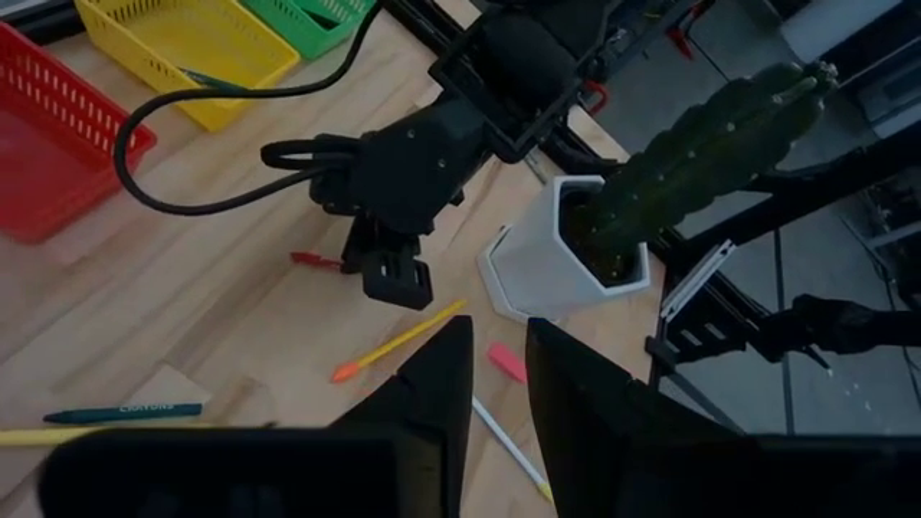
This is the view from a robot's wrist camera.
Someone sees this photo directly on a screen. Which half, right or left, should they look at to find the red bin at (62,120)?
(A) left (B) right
A
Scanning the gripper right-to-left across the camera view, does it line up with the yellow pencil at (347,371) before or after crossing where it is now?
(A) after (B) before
A
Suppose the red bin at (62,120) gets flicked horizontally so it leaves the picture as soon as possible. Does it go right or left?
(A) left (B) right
A
